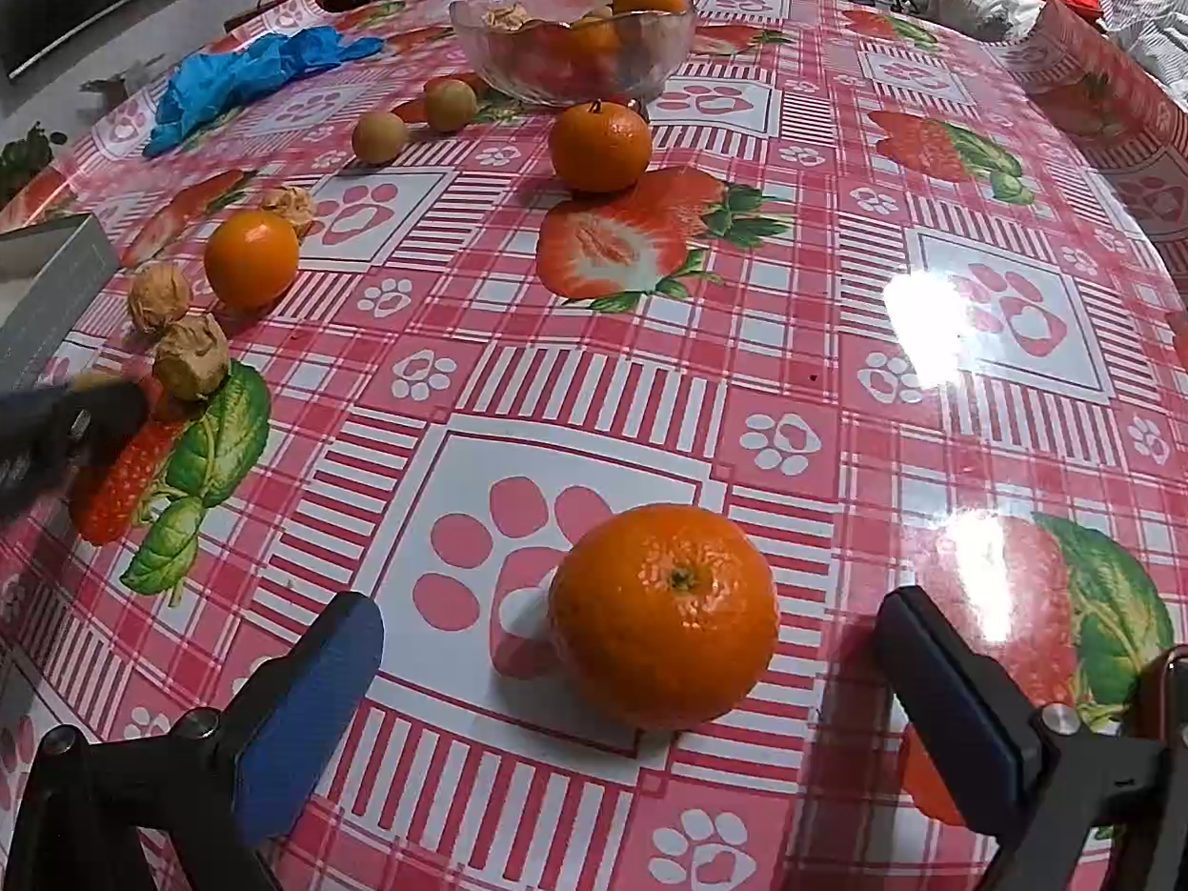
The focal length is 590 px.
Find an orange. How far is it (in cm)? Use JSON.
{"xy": [664, 611], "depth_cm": 8.3}
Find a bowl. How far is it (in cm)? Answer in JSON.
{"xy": [627, 56], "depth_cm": 22.9}
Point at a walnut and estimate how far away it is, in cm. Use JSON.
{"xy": [192, 349], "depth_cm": 14.2}
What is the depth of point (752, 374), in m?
0.152
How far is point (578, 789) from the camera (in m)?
0.094
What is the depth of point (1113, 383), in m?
0.147
